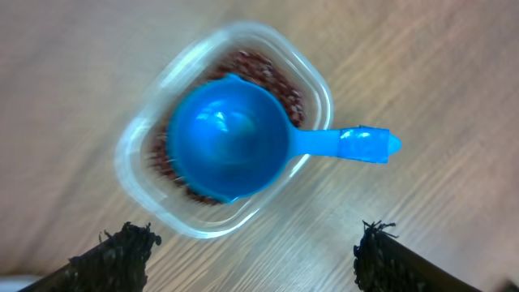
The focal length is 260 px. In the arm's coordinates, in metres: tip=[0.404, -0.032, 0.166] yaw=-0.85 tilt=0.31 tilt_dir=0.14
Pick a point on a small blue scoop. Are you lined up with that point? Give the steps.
Small blue scoop: at (235, 139)
Spot straight below the gripper: (230, 158)
Gap right in the image ≈ 0.005 m
Gap up in the image ≈ 0.016 m
Image right, in the arm's axes = (cos(yaw), sin(yaw)) = (cos(-0.85), sin(-0.85)) = (0.660, -0.751)
Image up, in the arm's axes = (-sin(yaw), cos(yaw)) = (0.751, 0.660)
Move = gap right · image right + gap up · image up = 0.005 · (0.660, -0.751) + 0.016 · (0.751, 0.660) = (0.015, 0.007) m
New position = tip + move = (0.404, -0.032) + (0.015, 0.007) = (0.419, -0.025) m
Length of the move = √(0.015² + 0.007²) = 0.017 m
Lined up (within 0.02 m)? 0.017 < 0.02, so yes
